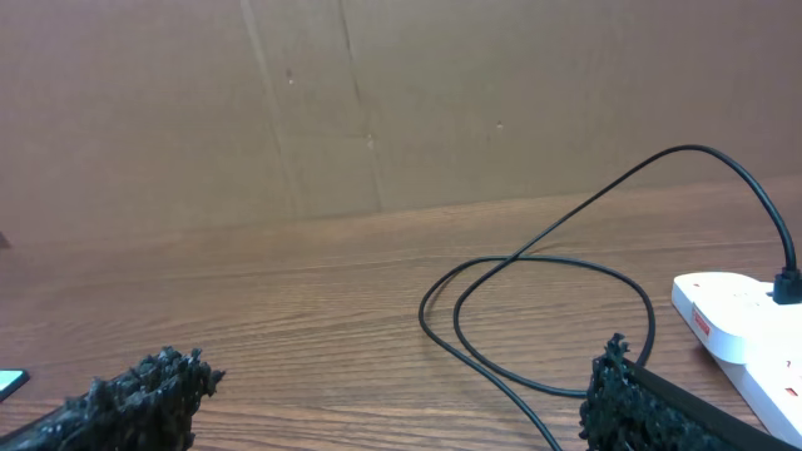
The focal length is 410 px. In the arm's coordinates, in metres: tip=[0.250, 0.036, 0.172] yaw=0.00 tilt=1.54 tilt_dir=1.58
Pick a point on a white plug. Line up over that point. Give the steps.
White plug: at (747, 330)
Going straight down, the gripper lands: below the image
Gap right in the image ≈ 0.196 m
Gap up in the image ≈ 0.128 m
Image right, in the arm's axes = (cos(yaw), sin(yaw)) = (cos(0.00), sin(0.00)) = (1.000, 0.000)
Image up, in the arm's axes = (-sin(yaw), cos(yaw)) = (0.000, 1.000)
Move = gap right * image right + gap up * image up = 0.196 * (1.000, 0.000) + 0.128 * (0.000, 1.000) = (0.196, 0.128) m
Target = tip + move = (0.250, 0.036) + (0.196, 0.128) = (0.446, 0.164) m
Length of the move = sqrt(0.196^2 + 0.128^2) = 0.234 m
Lined up to begin with (within 0.02 m)? 0.234 >= 0.02, so no
